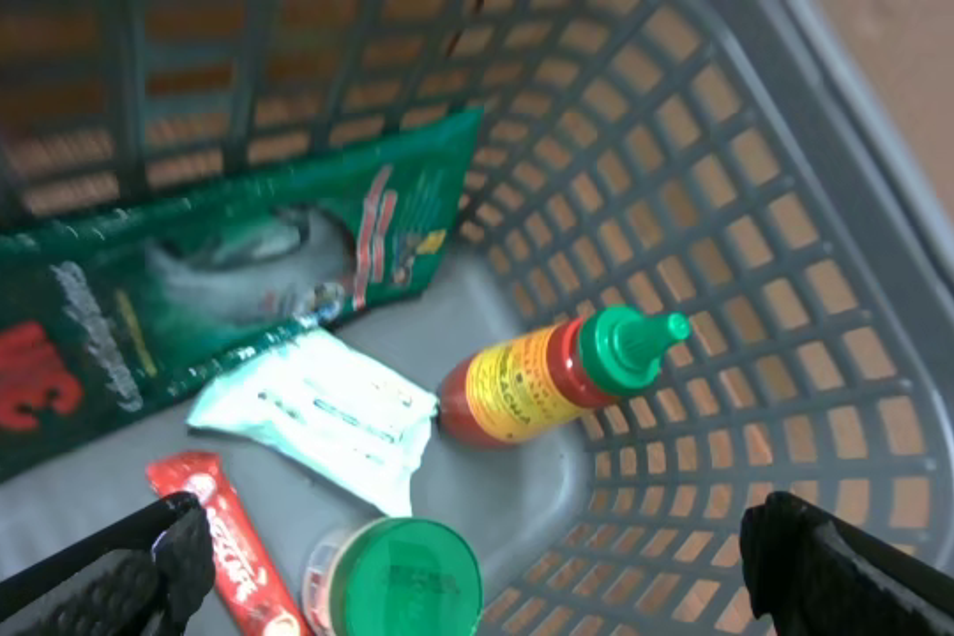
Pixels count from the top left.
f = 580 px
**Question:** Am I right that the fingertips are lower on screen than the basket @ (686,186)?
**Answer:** Yes.

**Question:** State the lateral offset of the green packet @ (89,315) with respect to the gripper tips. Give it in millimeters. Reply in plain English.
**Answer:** The lateral move that lines the hand up with the green packet @ (89,315) is 149 mm to the left.

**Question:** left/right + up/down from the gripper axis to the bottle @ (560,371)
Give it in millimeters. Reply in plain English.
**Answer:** To center the bottle @ (560,371) on the tool axis, the gripper moves 36 mm to the right and 71 mm down.

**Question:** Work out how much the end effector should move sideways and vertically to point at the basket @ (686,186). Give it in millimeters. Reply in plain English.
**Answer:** Lining up the fingers on the basket @ (686,186) means moving them 104 mm to the right and 4 mm up.

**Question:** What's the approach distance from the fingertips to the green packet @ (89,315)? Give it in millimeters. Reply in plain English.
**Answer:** The forward distance from the fingertips along the gripper's axis to the green packet @ (89,315) is 123 mm.

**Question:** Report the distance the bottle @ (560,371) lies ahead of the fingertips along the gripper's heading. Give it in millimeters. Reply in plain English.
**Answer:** The bottle @ (560,371) lies ahead of the gripper tips, along the gripper axis, by 164 mm.

